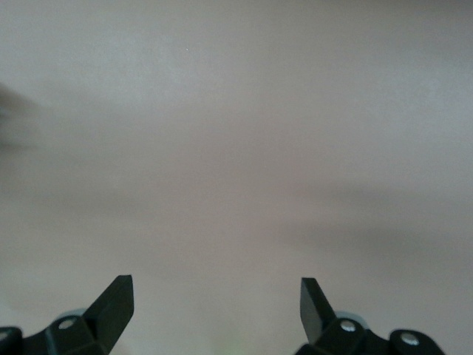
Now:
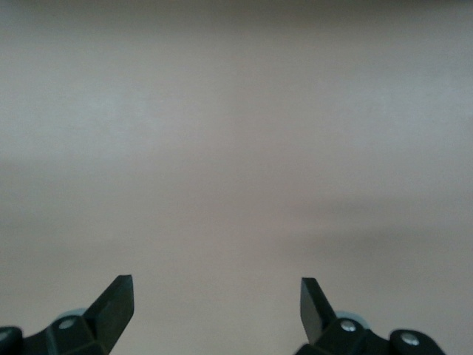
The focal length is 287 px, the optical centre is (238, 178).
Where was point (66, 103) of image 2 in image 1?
[82, 35]
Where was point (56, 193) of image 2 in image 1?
[63, 132]
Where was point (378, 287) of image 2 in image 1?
[378, 281]
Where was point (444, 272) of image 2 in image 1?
[451, 279]
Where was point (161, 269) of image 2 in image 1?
[161, 226]
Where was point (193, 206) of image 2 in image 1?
[202, 168]
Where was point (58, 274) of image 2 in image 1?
[59, 214]
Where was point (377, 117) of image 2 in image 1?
[418, 104]
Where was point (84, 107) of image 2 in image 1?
[101, 43]
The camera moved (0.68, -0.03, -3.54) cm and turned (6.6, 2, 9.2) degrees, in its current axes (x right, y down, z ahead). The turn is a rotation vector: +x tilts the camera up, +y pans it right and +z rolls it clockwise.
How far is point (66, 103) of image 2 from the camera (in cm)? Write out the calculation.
In image 1: (82, 35)
Lens distortion: small
Without the rotation = (82, 35) rotated by (-6.6, -2, -9.2) degrees = (58, 98)
Shift in x = 58 - 66 = -8 px, too small to triangulate
Estimated depth ≈ 57.2 cm
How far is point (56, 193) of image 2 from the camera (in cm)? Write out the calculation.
In image 1: (63, 132)
Lens distortion: small
Without the rotation = (63, 132) rotated by (-6.6, -2, -9.2) degrees = (48, 194)
Shift in x = 48 - 56 = -8 px, too small to triangulate
Estimated depth ≈ 59.4 cm
